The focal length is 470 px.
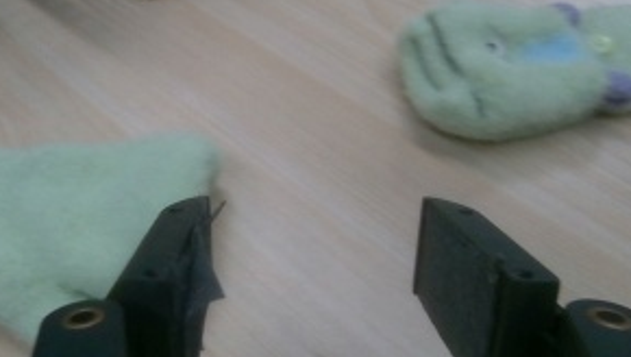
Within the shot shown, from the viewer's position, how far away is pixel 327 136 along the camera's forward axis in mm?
203

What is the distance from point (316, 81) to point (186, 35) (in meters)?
0.073

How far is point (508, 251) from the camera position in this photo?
80 mm

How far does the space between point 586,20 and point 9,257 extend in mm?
254

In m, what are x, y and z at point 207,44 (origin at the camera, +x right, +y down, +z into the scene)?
(-0.054, -0.066, 0.234)

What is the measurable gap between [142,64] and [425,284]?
18.0 cm

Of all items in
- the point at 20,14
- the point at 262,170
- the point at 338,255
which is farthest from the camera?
the point at 20,14

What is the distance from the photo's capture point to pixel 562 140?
207 millimetres

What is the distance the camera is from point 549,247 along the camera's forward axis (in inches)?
6.99

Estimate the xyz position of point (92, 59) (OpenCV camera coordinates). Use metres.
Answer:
(-0.110, -0.059, 0.226)

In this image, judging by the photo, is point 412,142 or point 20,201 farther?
point 412,142

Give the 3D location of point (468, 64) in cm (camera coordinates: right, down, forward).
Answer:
(6.1, -4.5, 19.7)

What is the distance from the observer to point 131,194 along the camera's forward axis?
15.5cm

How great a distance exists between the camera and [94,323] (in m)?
0.063

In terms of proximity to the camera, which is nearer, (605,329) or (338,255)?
(605,329)

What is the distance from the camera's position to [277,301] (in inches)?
6.30

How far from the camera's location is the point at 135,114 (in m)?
0.206

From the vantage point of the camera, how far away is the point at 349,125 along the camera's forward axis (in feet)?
0.680

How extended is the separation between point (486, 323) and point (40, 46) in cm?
24.4

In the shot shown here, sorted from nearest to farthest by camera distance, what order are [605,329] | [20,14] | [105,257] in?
[605,329] < [105,257] < [20,14]

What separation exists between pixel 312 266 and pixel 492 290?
3.86 inches

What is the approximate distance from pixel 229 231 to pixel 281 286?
0.096 feet

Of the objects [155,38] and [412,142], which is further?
[155,38]
